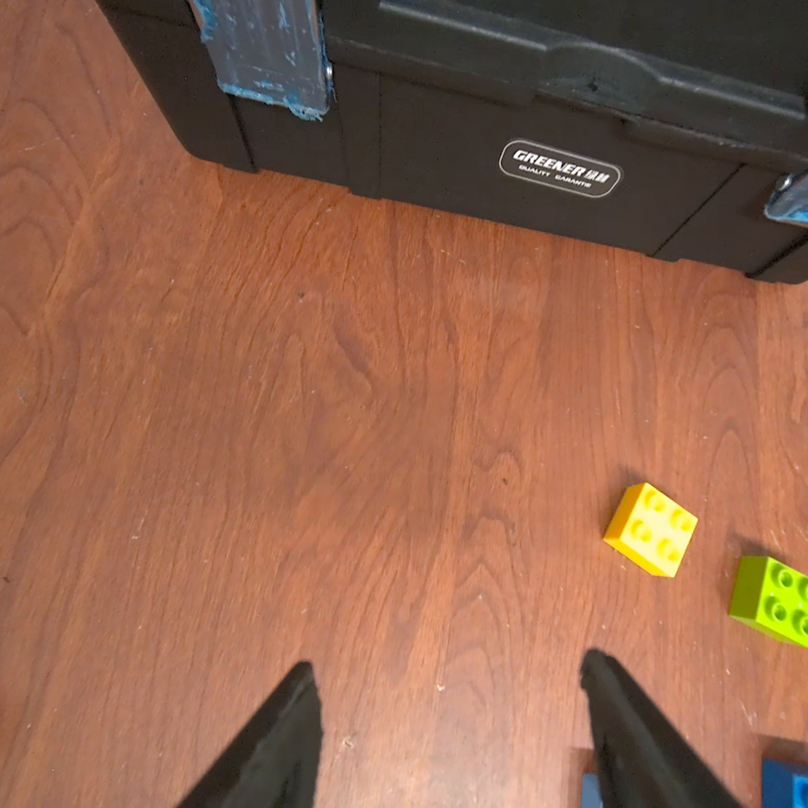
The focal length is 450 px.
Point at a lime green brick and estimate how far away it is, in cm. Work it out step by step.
Pixel: (776, 601)
Edge pixels: (762, 632), (793, 570)
Size in pixels = √((793 - 762)² + (632 - 570)²) = 69 px
Physical size ≈ 3.3 cm
Depth = focal length × physical size / size in pixels = 450 × 3.3 / 69 = 21.5 cm
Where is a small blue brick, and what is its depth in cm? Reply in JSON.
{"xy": [802, 781], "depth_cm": 20.9}
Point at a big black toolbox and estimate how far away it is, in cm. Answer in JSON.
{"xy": [497, 102], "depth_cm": 18.7}
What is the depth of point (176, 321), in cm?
23.0
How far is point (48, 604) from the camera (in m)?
0.196
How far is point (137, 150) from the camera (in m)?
0.247
